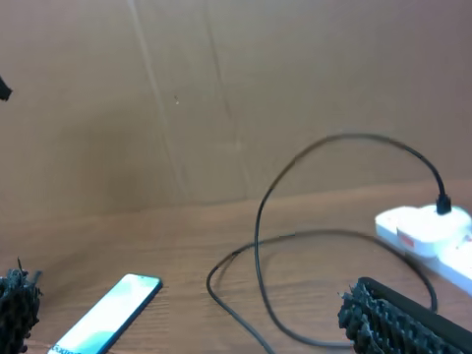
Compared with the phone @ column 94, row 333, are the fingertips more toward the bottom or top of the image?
The fingertips are nearer the top of the image than the phone @ column 94, row 333.
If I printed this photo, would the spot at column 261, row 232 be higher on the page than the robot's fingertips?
Yep.
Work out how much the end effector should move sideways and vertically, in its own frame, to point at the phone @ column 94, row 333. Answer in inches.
To line the gripper up with the phone @ column 94, row 333 in its own frame, it should move 5.1 in to the left and 10.8 in down.
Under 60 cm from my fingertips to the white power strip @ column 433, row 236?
yep
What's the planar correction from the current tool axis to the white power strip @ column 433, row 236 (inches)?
Aligning the claw with the white power strip @ column 433, row 236 in gripper coordinates takes 9.8 in to the right and 5.0 in down.
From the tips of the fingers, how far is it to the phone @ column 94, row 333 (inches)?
The fingertips are 14.5 in from the phone @ column 94, row 333.
